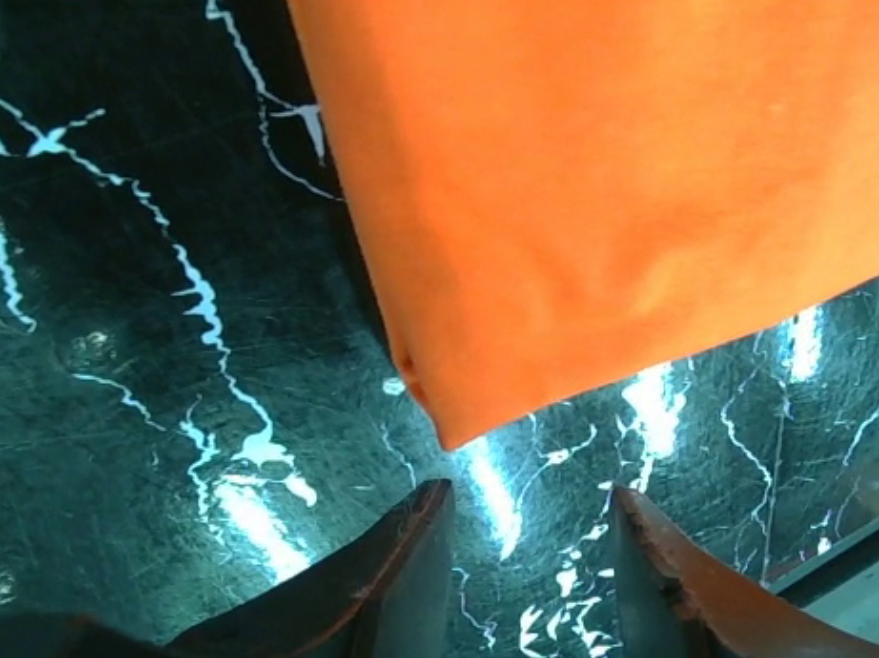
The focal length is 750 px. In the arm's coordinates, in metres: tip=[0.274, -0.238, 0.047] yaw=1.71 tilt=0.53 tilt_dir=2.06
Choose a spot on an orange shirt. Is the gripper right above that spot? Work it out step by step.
Orange shirt: at (691, 132)
Where the gripper would land: (458, 401)
Offset right in the picture: about 0.037 m
Offset up in the picture: about 0.064 m
Picture right, in the arm's axes = (cos(yaw), sin(yaw)) = (cos(1.71), sin(1.71)) = (-0.139, 0.990)
Picture up, in the arm's axes = (-sin(yaw), cos(yaw)) = (-0.990, -0.139)
Move = offset right * picture right + offset up * picture up = 0.037 * (-0.139, 0.990) + 0.064 * (-0.990, -0.139) = (-0.069, 0.028) m
Goal = tip + move = (0.274, -0.238) + (-0.069, 0.028) = (0.205, -0.210) m
Length of the move = sqrt((-0.069)^2 + 0.028^2) = 0.074 m
Lined up (within 0.02 m)? 0.074 >= 0.02, so no
